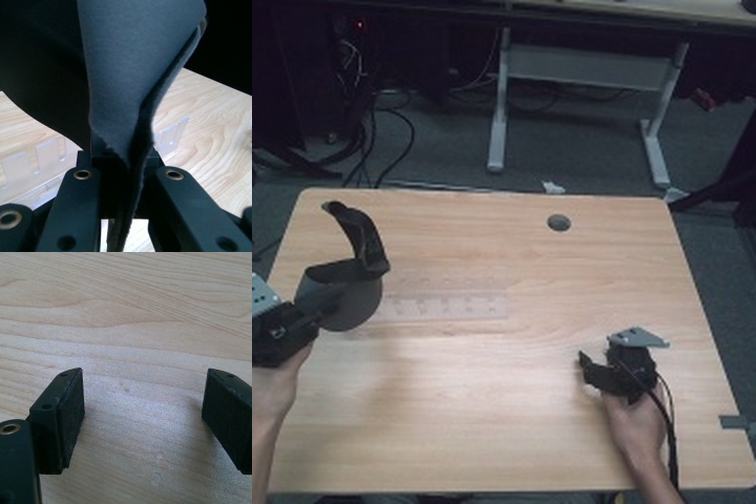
* **camera-to-pixel (66, 206) distance (mm):** 58
* **pixel (251, 149) depth (mm):** 542
* **camera proximity pixel (250, 145) vs pixel (241, 241):** pixel (241, 241)
* **depth of pixel (205, 230) (mm):** 55
* **3D distance between pixel (241, 241) and pixel (205, 230) (mm):** 7
